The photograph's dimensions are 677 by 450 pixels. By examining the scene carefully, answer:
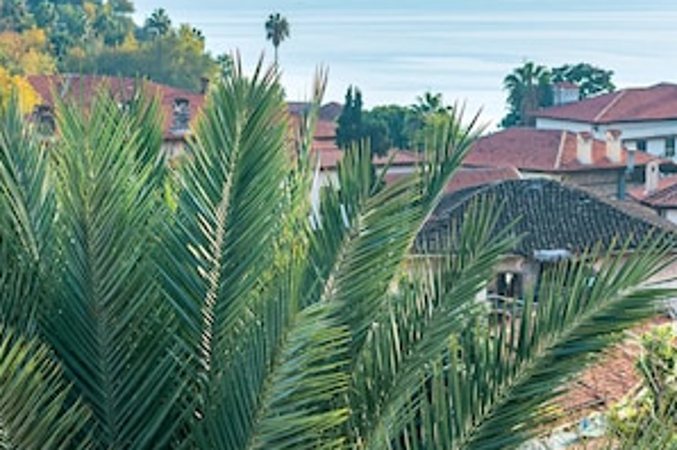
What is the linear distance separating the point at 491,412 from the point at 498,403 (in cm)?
4

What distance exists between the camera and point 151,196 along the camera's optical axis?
253 inches

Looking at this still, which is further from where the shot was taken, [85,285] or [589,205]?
[589,205]

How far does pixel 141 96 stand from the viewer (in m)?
7.04

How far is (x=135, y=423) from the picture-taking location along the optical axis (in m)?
5.78

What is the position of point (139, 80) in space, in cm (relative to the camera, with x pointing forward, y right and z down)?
(697, -78, -57)

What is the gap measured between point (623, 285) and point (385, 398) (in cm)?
90

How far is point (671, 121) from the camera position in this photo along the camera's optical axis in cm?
6871

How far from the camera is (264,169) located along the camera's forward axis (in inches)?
247

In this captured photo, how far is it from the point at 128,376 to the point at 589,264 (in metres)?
1.64

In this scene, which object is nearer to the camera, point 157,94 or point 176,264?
point 176,264

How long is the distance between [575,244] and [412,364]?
3037 cm

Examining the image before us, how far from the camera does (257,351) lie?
537 centimetres

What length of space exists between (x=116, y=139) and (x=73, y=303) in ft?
2.02

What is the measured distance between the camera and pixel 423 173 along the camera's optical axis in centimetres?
659

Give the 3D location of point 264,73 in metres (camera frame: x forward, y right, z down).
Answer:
(6.43, -0.27, -0.55)

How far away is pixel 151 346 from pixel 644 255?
1711 mm

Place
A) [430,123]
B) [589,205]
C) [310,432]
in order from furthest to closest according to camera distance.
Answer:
1. [589,205]
2. [430,123]
3. [310,432]

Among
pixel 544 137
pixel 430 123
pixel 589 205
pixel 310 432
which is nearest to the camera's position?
pixel 310 432

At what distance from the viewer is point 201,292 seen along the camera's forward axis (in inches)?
239

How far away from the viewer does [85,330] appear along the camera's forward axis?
584cm

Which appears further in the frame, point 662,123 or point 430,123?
point 662,123

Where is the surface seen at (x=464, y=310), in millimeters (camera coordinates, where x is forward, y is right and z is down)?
(6196, 444, 300)
